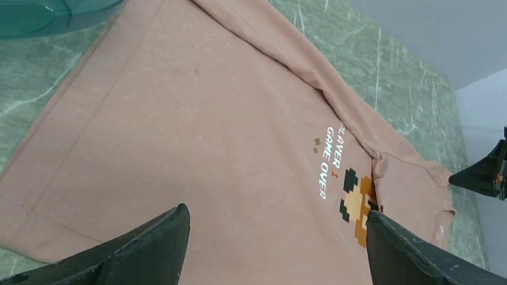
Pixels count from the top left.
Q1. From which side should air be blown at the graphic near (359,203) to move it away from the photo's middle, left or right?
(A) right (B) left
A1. B

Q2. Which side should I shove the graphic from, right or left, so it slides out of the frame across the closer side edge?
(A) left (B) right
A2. A

